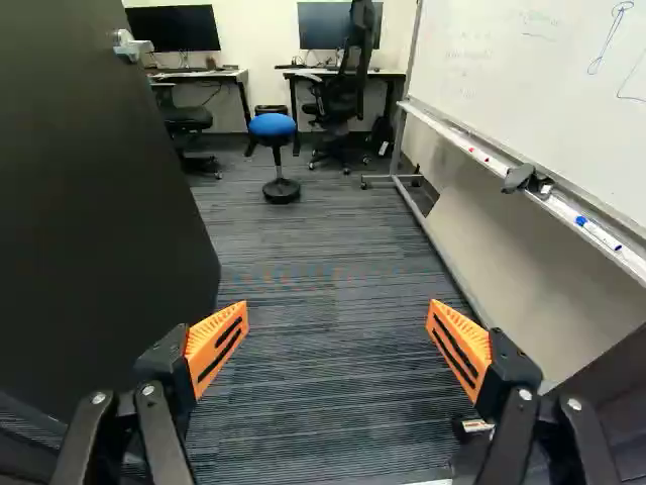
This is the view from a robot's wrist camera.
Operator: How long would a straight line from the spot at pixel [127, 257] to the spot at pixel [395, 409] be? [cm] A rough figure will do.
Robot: Straight line: 98cm.
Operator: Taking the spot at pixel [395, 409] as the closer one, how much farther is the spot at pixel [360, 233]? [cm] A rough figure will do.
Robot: It's 79cm farther away.
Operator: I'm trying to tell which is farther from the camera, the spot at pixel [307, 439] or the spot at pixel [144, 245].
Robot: It's the spot at pixel [307, 439].
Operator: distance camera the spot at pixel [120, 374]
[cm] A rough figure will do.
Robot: The spot at pixel [120, 374] sits about 52cm away.
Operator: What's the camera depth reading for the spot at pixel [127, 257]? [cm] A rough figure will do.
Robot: Approximately 59cm.
